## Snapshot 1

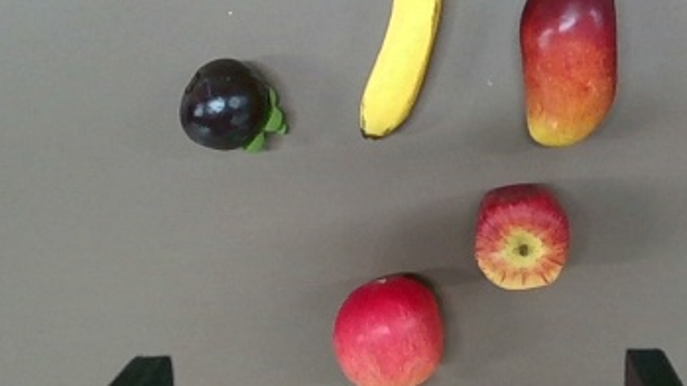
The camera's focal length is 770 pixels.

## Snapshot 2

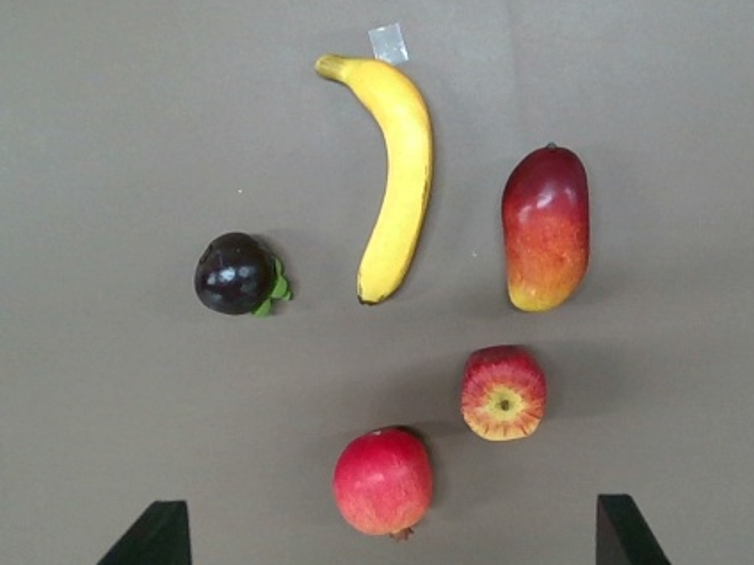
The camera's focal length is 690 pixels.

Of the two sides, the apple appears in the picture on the right.
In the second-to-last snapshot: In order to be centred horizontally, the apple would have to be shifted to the left.
